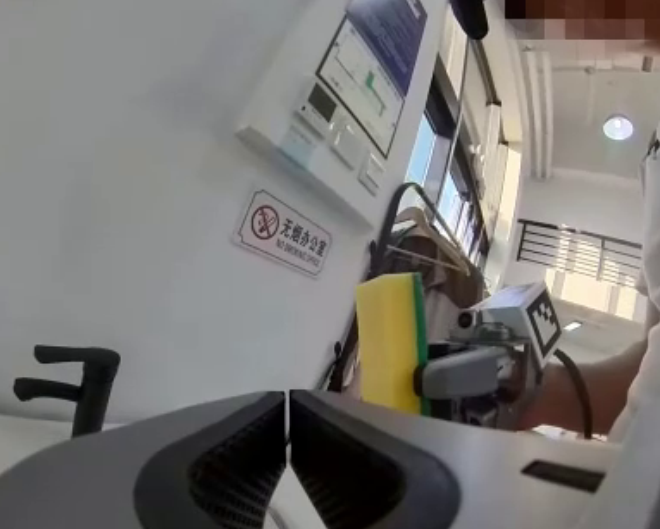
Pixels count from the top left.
Prompt: Looking at this photo, what's the depth of the spot at pixel (292,174), in inches? Number only.
Response: 19.8

Prompt: Estimate how far from the lens the spot at pixel (319,345) is. Report lengths in inches. Number only.
Response: 27.0

Prompt: Is it the spot at pixel (293,374) or the spot at pixel (410,350) that's closer to the camera?
Response: spot at pixel (410,350)

